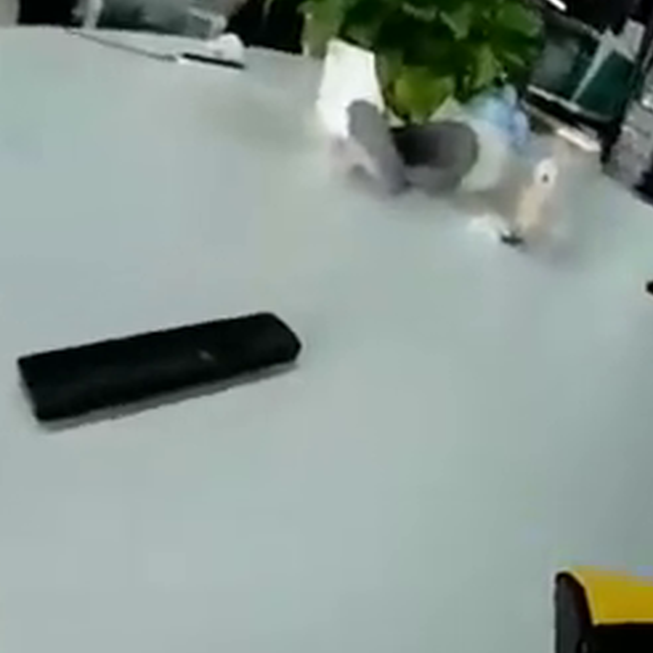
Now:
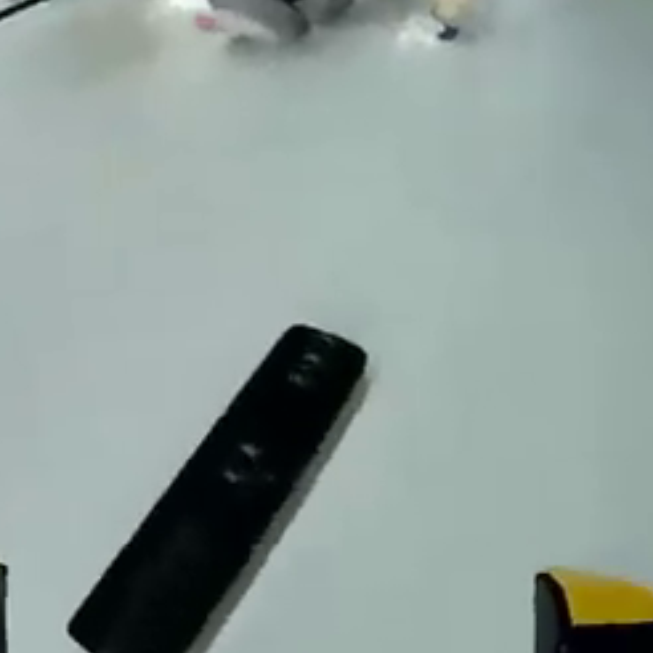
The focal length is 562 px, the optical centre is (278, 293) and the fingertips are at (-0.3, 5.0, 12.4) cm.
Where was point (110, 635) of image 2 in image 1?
[49, 384]
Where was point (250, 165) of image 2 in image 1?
[308, 239]
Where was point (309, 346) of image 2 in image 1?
[271, 327]
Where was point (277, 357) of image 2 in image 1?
[247, 321]
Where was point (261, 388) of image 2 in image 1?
[226, 327]
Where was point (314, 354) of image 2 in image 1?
[271, 330]
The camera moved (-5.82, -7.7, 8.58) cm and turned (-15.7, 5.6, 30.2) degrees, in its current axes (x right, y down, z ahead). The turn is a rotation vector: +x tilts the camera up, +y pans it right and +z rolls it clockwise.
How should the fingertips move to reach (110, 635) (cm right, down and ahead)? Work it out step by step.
Same point in image 1: (49, 384)
Lens distortion: too large to triangulate
Depth by eye: about 15.0 cm
Right of the camera: about -5.4 cm
Down from the camera: about 10.9 cm
Offset = (right, down, depth) - fingertips = (-5.4, 10.9, 15.0) - (-0.3, 5.0, 12.4) = (-5.1, 5.9, 2.6) cm
Between the fingers? no
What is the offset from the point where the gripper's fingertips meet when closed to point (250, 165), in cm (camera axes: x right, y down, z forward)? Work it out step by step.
Same point in image 1: (308, 239)
Lens distortion: small
Without the rotation = (308, 239) rotated by (15.7, -5.6, -30.2) degrees = (180, 88)
Parallax in y = 88 - 165 = -77 px
Pixels from centre = 88 - 293 = -205 px
Depth = (focal length * move down - pixels from centre * move ahead) / parallax = (562 * (-7.7) - (-205) * 8.58) / (-77) = (-4327.4 - (-1758.9)) / (-77) = -2568.5 / (-77) = 33.4 cm
Right of the camera = (x - centre x) * depth / focal length = (250 - 278) * 33.4 / 562 = -1.7 cm
Down from the camera = (y - centre y) * depth / focal length = (165 - 293) * 33.4 / 562 = -7.6 cm
Offset = (right, down, depth) - fingertips = (-1.7, -7.6, 33.4) - (-0.3, 5.0, 12.4) = (-1.4, -12.6, 21.0) cm
Between the fingers? no
